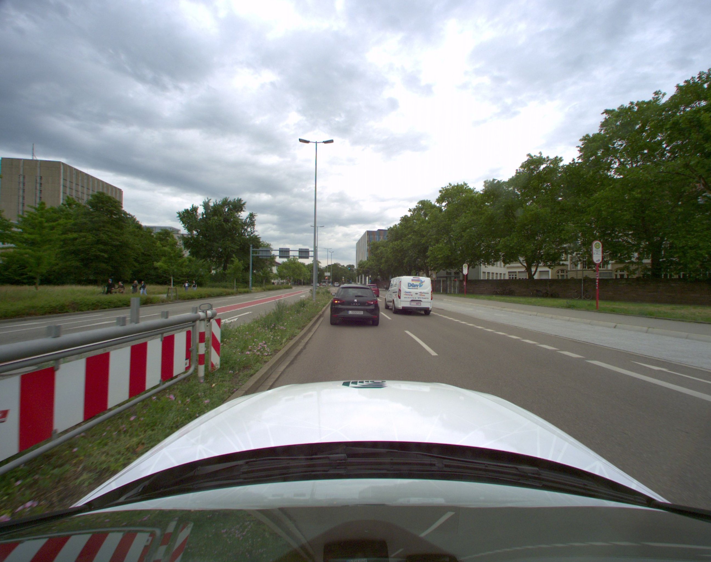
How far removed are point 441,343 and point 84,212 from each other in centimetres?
3929

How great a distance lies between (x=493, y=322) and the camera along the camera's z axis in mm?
11691

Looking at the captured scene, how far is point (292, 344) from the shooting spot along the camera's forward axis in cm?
606

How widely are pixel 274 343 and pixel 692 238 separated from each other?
32095 mm

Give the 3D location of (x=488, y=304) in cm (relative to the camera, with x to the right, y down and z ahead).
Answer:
(927, 176, 1920)

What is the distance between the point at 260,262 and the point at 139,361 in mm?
70599

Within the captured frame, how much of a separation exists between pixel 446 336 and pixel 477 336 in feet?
3.04

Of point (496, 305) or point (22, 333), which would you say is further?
point (496, 305)

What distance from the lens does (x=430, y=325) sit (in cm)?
976

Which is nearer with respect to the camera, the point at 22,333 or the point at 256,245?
the point at 22,333

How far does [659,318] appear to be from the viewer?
34.8 ft

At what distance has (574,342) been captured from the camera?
7.11m

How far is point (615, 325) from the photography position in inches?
380

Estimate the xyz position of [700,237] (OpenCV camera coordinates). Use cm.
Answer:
(2663, -324, 2080)

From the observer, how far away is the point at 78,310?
15.1m

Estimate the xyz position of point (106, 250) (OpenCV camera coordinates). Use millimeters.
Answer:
(-27348, -3043, 28644)

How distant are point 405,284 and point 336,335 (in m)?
6.35

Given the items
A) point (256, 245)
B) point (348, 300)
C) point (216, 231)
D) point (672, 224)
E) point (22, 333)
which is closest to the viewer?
point (348, 300)

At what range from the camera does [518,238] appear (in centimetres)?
2981

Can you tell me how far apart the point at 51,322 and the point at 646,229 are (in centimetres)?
4437

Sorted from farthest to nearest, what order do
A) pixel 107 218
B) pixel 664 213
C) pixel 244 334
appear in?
1. pixel 107 218
2. pixel 664 213
3. pixel 244 334

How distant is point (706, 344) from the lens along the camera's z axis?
6828 millimetres
